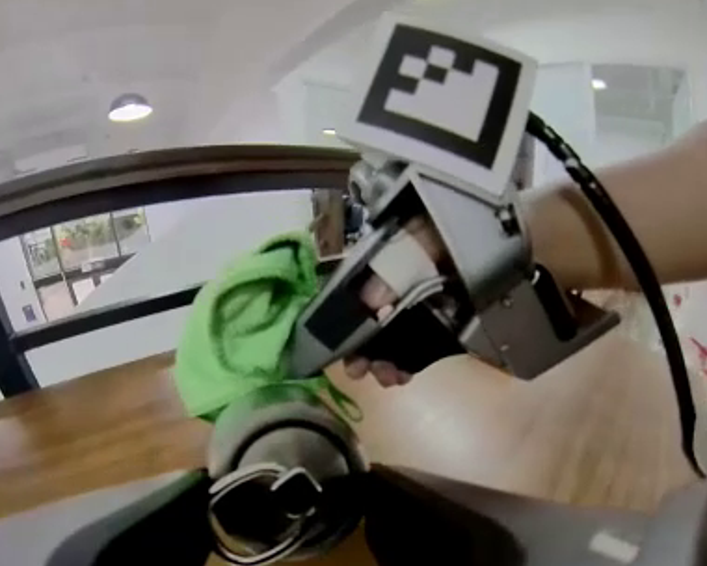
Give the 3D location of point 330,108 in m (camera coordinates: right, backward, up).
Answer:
(-0.207, -3.451, 2.244)

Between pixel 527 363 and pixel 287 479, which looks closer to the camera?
pixel 287 479

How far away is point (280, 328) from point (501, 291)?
96mm

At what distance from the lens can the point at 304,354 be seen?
13.0 centimetres

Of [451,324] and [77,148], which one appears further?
[77,148]

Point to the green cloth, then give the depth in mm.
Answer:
(248, 328), 124 mm

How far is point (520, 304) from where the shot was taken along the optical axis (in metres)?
0.117

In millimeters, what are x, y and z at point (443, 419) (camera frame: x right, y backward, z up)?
(91, -249, -125)

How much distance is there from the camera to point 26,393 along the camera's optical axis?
19.1 centimetres

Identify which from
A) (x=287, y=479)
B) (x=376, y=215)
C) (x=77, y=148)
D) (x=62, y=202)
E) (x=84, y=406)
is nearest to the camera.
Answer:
(x=287, y=479)

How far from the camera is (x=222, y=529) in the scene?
0.057m

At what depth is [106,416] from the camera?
0.643 ft

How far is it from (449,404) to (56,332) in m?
0.551

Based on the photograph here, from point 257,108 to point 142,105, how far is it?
1.326m

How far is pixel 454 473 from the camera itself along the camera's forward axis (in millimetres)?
191

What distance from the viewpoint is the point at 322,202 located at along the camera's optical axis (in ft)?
7.548

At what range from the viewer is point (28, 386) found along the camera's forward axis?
0.238m

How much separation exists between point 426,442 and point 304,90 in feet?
11.575
